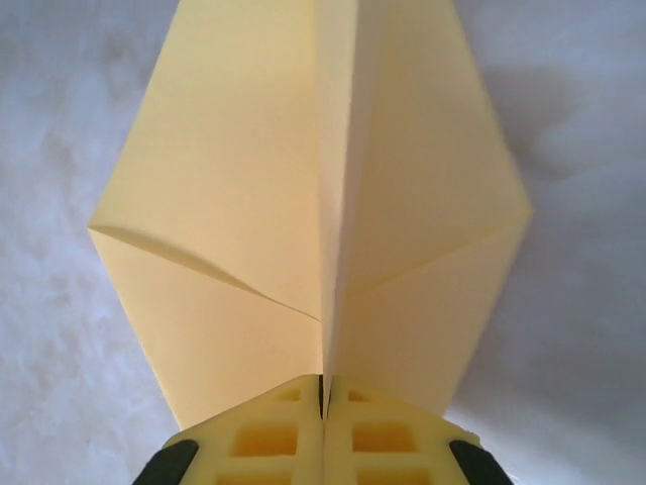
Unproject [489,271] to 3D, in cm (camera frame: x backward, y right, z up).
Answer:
(-9.3, 3.9, -0.6)

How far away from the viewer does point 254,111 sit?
90mm

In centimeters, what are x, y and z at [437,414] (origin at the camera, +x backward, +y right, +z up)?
(-10.7, 3.1, -4.5)

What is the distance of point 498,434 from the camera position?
4.33 inches

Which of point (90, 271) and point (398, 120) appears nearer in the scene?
point (398, 120)

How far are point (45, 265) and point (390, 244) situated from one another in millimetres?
173

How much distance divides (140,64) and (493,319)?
15.7 cm

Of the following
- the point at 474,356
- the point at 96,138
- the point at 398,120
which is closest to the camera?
the point at 398,120

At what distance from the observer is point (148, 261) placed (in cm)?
9.1

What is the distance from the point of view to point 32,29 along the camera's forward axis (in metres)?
0.18

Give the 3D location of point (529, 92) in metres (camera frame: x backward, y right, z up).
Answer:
(-0.103, 0.054, 0.041)

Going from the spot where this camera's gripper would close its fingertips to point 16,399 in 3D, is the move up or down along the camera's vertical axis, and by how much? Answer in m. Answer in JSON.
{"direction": "down", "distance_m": 0.041}

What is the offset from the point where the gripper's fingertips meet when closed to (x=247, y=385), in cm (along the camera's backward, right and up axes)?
(-0.8, -2.0, 0.0)

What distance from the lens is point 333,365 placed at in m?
0.09

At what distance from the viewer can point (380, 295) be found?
88mm

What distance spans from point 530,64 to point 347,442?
0.10 m

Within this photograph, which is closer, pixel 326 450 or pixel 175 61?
pixel 326 450

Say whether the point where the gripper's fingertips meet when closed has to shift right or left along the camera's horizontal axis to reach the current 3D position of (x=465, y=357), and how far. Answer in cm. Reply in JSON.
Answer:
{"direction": "right", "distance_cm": 3.6}

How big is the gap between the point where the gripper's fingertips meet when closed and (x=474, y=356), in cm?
4.6

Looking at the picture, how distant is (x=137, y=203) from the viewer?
9.1cm

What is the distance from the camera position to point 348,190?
0.284ft

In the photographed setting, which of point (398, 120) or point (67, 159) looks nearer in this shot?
point (398, 120)

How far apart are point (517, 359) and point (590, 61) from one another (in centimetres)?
7.9

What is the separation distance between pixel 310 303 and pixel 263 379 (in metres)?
0.03

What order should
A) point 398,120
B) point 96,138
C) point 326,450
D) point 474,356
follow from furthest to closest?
point 96,138 > point 474,356 > point 398,120 > point 326,450

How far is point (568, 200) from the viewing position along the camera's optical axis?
10.1cm

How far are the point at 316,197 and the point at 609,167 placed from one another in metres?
0.07
